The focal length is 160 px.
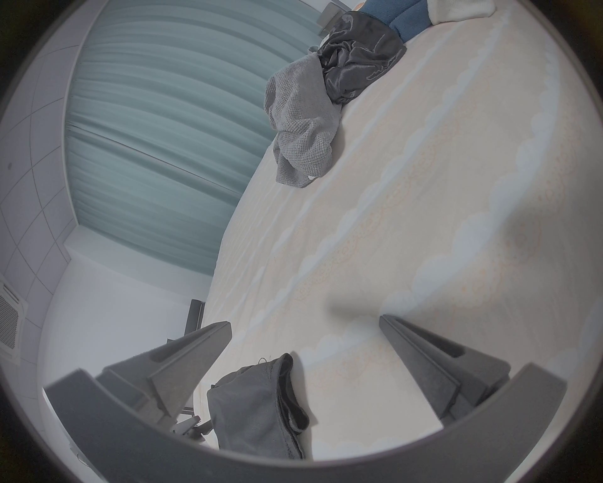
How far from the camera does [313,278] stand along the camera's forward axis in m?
0.146

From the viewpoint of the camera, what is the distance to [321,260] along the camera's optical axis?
14.6 centimetres

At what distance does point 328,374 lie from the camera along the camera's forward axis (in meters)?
0.095

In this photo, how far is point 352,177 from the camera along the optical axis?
14.8 cm

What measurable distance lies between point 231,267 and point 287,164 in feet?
1.335

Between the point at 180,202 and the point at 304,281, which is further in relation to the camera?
the point at 180,202

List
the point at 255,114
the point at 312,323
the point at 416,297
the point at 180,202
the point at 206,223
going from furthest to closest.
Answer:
the point at 206,223, the point at 180,202, the point at 255,114, the point at 312,323, the point at 416,297

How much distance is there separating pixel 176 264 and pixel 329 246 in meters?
2.865

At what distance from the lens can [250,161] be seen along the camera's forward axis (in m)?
1.302

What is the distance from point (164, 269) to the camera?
200.7 cm

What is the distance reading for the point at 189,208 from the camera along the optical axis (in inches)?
60.80

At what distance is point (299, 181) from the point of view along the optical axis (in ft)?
0.763

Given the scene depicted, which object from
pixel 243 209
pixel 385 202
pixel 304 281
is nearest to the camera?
pixel 385 202

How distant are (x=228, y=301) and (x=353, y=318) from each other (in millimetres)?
418

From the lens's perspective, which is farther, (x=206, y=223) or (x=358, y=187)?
(x=206, y=223)

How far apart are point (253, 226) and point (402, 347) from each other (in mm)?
420

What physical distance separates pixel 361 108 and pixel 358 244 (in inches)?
7.68

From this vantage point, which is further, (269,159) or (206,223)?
(206,223)

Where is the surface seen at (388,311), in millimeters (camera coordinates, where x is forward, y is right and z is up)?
(80, 49, -39)

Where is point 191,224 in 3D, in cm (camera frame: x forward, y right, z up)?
(170.1, -130.1, 20.0)

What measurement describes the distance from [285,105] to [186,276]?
276.3 cm

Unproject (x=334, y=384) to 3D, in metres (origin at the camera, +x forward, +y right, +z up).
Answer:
(0.088, 0.022, -0.096)

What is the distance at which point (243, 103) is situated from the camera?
96.3 cm
